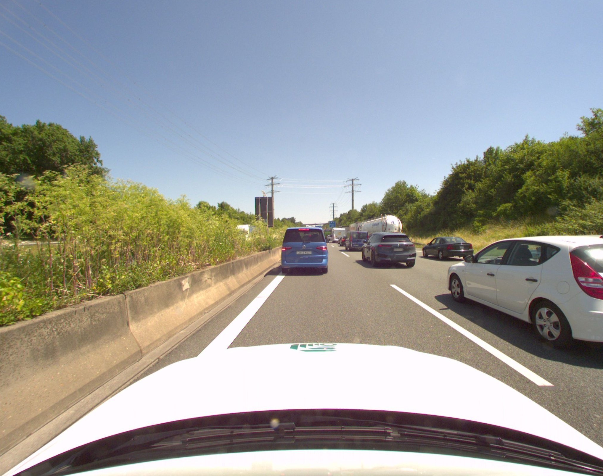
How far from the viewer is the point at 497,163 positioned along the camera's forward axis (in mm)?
40242

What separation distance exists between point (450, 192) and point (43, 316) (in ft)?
164

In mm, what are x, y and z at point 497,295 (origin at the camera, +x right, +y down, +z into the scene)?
(3398, 987, 4898)

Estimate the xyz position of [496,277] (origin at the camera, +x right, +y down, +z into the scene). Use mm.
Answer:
(3382, 680, 4878)

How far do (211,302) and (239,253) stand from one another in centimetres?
384

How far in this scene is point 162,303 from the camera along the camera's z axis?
472cm

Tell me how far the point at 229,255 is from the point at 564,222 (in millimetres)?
26931

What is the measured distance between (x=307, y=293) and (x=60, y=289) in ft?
17.4

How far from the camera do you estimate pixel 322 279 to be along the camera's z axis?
9.90 metres

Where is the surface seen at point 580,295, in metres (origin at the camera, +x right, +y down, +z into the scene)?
(3.36, 0.68, 3.37)

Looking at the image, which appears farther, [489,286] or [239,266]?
[239,266]

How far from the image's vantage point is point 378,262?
13.5 metres

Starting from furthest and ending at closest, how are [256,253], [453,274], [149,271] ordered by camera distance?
[256,253], [453,274], [149,271]

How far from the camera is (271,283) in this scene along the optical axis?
30.6 ft

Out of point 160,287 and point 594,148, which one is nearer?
point 160,287

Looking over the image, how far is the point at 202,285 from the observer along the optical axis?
6.38 m

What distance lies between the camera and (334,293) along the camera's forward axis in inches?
298

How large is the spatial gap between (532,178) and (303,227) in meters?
30.1

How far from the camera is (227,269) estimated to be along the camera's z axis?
8162mm

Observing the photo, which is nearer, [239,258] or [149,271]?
[149,271]

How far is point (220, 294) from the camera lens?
279 inches

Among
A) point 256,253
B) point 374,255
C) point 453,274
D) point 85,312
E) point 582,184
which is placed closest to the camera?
point 85,312

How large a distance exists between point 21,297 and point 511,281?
6248mm
